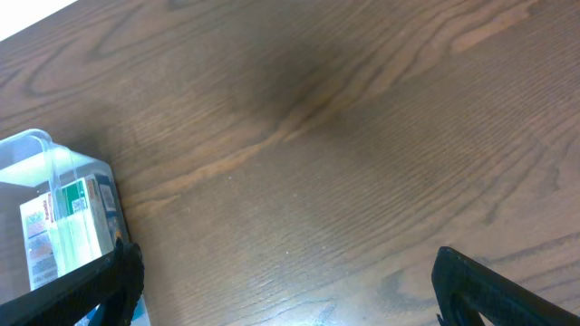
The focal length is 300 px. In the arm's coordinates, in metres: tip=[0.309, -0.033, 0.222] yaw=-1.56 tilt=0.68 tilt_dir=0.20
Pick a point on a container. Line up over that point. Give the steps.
Container: at (61, 214)
Going straight down, the gripper lands at: (319, 244)
Offset right in the image ≈ -0.266 m
Offset up in the image ≈ 0.029 m
Image right, in the arm's axes = (cos(yaw), sin(yaw)) = (cos(-1.56), sin(-1.56)) = (0.011, -1.000)
Image up, in the arm's axes = (-sin(yaw), cos(yaw)) = (1.000, 0.011)
Move = offset right · image right + offset up · image up = -0.266 · (0.011, -1.000) + 0.029 · (1.000, 0.011) = (0.026, 0.266) m
New position = tip + move = (0.309, -0.033) + (0.026, 0.266) = (0.335, 0.233) m
Length of the move = √(0.026² + 0.266²) = 0.267 m
Lined up to begin with (within 0.02 m)? 0.267 ≥ 0.02, so no
